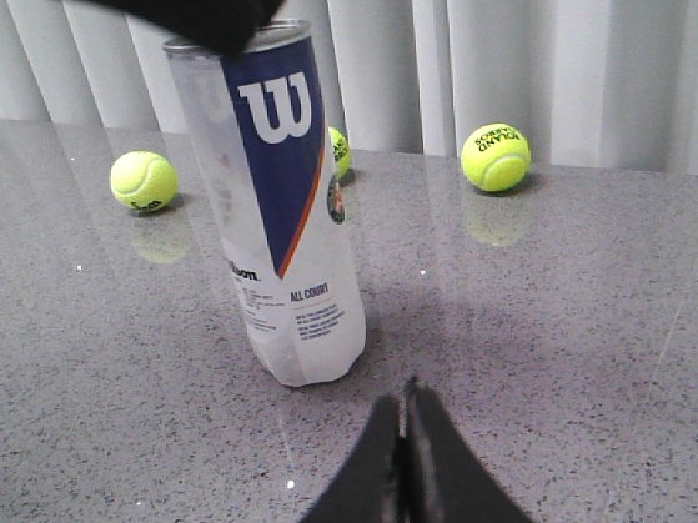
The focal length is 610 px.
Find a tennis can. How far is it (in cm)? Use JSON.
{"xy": [254, 110], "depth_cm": 29.3}
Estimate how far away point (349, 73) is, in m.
0.762
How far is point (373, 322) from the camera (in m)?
0.445
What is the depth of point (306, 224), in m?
0.334
